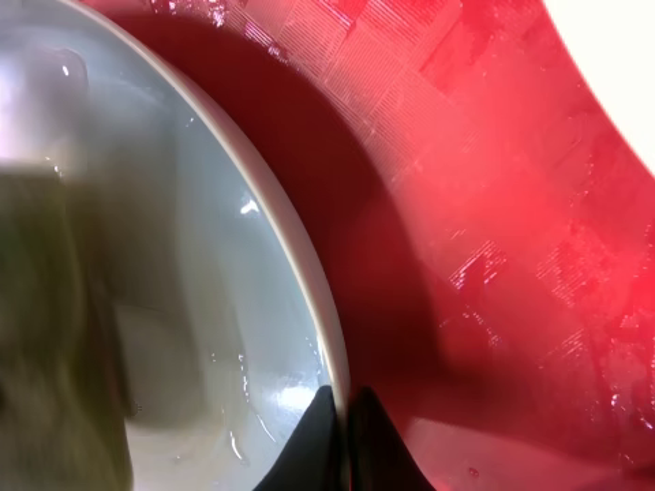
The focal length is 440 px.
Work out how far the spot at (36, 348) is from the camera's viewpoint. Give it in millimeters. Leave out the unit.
108
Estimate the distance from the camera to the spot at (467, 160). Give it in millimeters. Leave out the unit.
78
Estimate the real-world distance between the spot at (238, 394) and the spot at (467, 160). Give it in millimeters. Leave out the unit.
81
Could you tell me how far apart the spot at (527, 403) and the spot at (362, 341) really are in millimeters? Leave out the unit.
36
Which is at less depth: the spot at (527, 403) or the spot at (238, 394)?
spot at (527, 403)
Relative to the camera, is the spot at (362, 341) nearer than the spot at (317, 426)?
No
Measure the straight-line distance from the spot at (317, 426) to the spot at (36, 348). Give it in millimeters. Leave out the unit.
77
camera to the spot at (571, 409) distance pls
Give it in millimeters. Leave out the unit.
81
